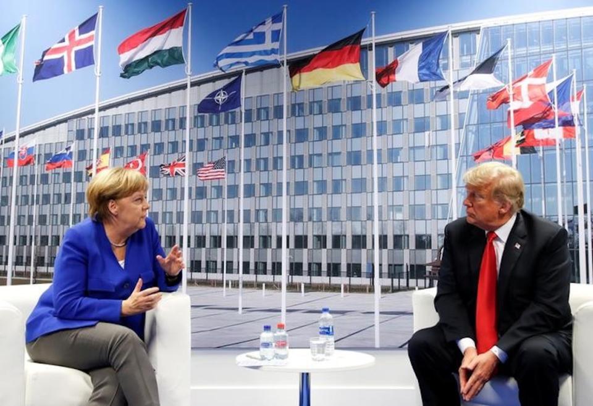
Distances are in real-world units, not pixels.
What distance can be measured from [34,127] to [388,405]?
3.11 m

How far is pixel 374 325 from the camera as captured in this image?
3.61 metres

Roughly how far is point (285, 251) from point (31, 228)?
6.24 feet

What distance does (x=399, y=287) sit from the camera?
3564mm

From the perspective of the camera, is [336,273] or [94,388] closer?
[94,388]

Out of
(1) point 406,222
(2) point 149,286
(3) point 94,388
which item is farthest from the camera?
(1) point 406,222

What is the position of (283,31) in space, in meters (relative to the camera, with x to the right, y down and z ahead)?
(-0.09, -1.21, 3.77)

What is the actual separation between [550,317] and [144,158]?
2831 mm

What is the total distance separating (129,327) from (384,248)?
193cm

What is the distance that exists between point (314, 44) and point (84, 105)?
1721 millimetres

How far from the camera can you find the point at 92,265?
2.09m

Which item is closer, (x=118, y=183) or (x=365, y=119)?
(x=118, y=183)

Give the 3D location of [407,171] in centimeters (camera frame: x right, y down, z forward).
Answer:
(74, -21, 359)

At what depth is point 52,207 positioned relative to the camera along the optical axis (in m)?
3.97

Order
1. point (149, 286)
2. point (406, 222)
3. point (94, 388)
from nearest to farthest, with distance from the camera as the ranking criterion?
point (94, 388)
point (149, 286)
point (406, 222)

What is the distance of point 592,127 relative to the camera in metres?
3.41

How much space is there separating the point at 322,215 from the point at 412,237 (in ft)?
2.04

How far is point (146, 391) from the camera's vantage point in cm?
186

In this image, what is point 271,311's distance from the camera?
3697 millimetres

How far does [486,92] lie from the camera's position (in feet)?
11.5

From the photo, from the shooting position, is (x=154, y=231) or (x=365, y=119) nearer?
(x=154, y=231)

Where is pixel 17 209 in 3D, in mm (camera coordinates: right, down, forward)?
(-2052, 48, 3955)

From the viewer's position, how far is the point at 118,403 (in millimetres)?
1889
